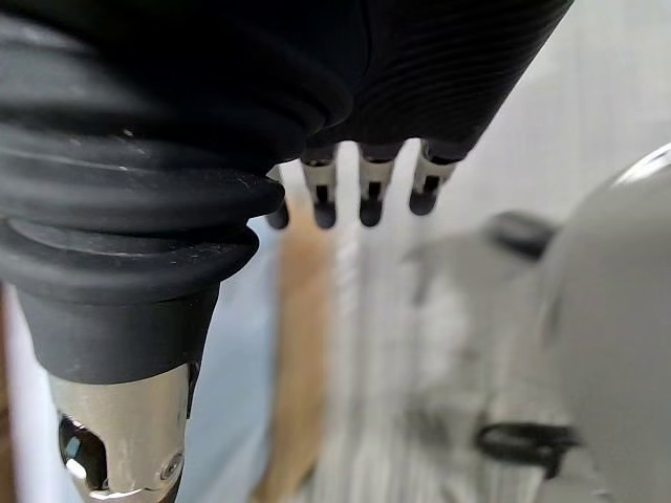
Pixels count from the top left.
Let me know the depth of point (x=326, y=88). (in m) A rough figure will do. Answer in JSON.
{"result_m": 0.07}

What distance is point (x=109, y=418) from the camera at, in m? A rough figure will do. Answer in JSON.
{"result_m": 0.07}

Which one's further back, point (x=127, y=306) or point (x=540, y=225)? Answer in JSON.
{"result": "point (x=540, y=225)"}

